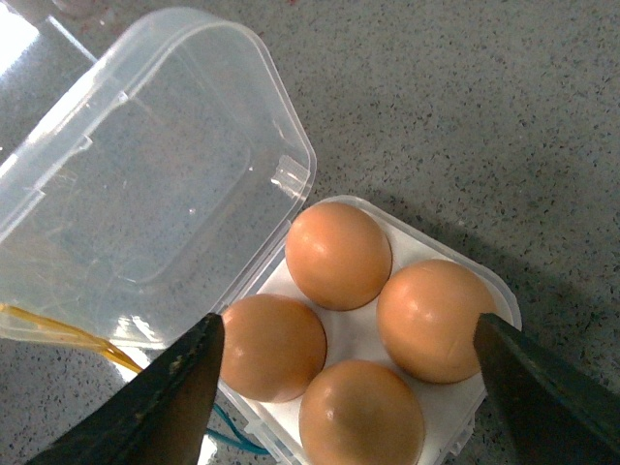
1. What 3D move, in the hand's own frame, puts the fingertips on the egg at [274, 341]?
left: 0.021 metres, down: 0.032 metres, forward: 0.026 metres
